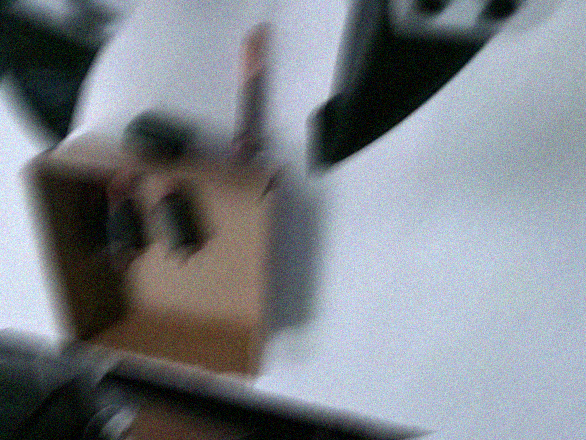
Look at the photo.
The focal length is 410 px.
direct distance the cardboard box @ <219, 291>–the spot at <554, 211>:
9.6 inches
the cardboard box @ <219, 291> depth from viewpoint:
13.0 inches
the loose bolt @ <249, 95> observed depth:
9.7 inches
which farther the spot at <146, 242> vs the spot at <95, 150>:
The spot at <146, 242>
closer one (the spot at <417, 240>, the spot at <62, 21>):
The spot at <62, 21>
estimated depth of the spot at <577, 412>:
13.3 inches
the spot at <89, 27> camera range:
2.9 inches
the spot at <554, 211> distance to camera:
10.3 inches
